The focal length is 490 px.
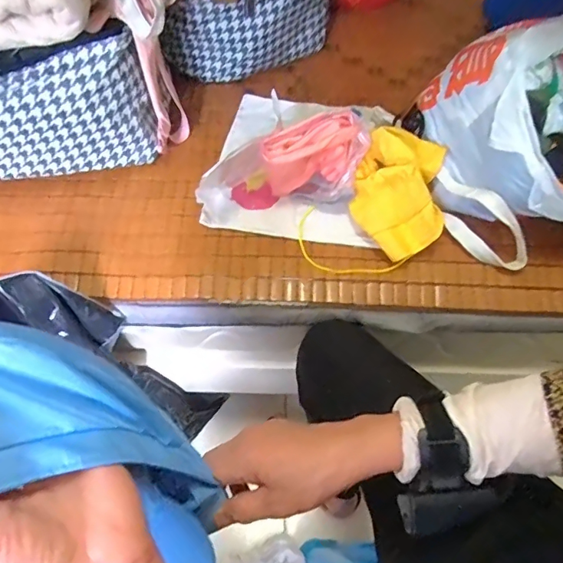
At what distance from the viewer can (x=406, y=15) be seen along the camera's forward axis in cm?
101.7

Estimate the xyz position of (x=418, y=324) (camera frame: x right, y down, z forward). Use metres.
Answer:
(0.196, 0.061, 0.704)

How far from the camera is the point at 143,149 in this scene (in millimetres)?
767

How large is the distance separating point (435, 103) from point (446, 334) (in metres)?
0.351

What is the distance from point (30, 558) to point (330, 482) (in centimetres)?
20.9

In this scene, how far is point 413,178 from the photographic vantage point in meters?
0.679

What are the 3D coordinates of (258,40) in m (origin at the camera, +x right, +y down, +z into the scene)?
(-0.040, -0.424, 0.864)

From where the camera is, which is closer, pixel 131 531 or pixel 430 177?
pixel 131 531

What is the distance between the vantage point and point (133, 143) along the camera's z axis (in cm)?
75.1

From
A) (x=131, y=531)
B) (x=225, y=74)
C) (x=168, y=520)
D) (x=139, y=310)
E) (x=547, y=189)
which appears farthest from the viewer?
(x=225, y=74)

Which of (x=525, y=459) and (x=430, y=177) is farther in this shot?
(x=430, y=177)

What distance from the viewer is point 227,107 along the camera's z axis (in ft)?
2.949

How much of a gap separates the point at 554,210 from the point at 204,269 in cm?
47.9

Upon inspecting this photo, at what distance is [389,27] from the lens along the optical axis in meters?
1.039

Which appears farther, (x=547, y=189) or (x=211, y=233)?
(x=211, y=233)

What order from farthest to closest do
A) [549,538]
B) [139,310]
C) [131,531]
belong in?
[139,310] > [549,538] > [131,531]

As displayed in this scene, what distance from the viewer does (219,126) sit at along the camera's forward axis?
870 millimetres

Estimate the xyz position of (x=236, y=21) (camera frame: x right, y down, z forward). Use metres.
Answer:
(-0.076, -0.437, 0.827)

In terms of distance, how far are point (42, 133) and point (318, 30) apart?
55.8 cm

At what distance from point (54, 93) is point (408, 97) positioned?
1.947 feet

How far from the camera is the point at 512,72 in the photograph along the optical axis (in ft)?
2.072

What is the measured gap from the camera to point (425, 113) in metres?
0.771

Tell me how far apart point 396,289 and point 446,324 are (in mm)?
89
